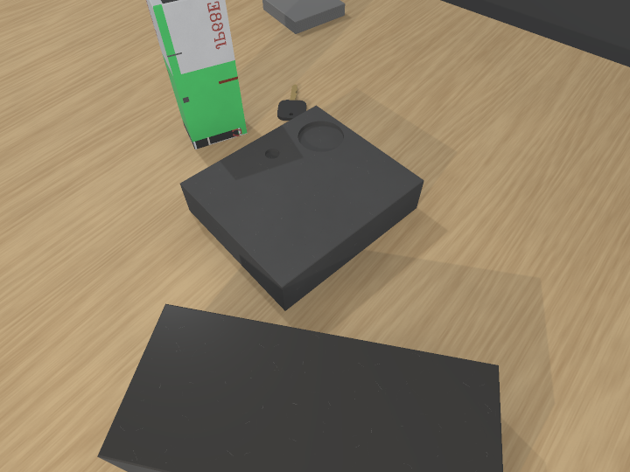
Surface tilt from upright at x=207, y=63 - 0°
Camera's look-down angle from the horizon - 54°
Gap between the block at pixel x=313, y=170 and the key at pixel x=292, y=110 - 24 millimetres
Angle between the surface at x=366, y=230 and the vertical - 1°
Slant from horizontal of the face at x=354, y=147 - 0°
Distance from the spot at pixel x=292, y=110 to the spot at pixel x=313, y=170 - 117 millimetres
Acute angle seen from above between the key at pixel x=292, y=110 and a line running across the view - 87°
